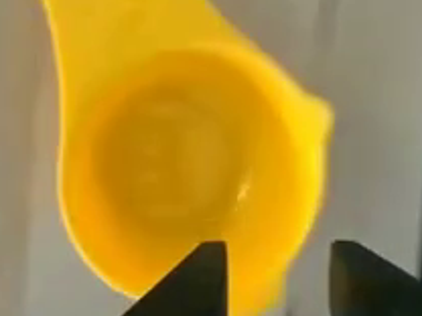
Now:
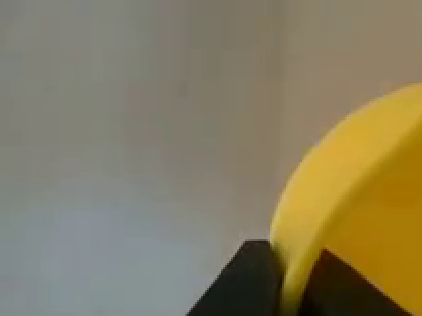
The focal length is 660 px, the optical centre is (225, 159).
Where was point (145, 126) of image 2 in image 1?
out of view
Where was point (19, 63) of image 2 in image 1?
out of view
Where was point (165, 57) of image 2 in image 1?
out of view
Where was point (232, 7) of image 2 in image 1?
[0, 18]
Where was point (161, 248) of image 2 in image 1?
out of view
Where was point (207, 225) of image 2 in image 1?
out of view
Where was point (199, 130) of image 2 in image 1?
out of view
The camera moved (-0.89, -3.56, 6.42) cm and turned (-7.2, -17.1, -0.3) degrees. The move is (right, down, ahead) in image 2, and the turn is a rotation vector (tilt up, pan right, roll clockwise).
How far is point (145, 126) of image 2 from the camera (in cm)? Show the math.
Same point in image 1: out of view, so can't triangulate
Depth: about 14.0 cm
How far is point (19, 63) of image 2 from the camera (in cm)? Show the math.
Same point in image 1: out of view, so can't triangulate
Depth: about 13.6 cm
